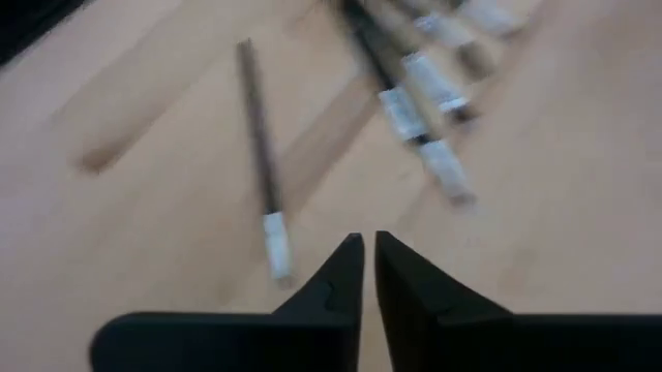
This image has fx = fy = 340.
Check whether the distance from the camera to the spot at pixel [122, 40] is below 0.48 m. Return a boolean.
Answer: true
Check whether the distance from the camera to the spot at pixel [548, 98] is below 0.1 m. Return a boolean.
Answer: false
Check whether the distance from the camera to the spot at pixel [3, 147] is below 0.3 m. Return a boolean.
Answer: true
